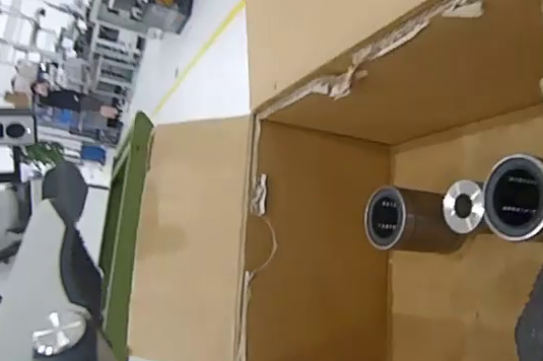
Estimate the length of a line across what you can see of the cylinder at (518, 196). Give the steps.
Physical size ≈ 5.2 cm
Edges: (518, 153), (518, 241)
Size in pixels = 241 - 153 = 88 px
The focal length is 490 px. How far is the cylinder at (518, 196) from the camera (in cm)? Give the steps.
Depth = focal length · physical size / size in pixels = 490 · 5.2 / 88 = 29.0 cm
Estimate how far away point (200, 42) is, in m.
3.942
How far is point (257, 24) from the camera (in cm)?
42.3
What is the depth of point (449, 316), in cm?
40.4
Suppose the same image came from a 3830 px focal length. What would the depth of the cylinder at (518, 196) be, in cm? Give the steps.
Depth = focal length · physical size / size in pixels = 3830 · 5.2 / 88 = 226.3 cm
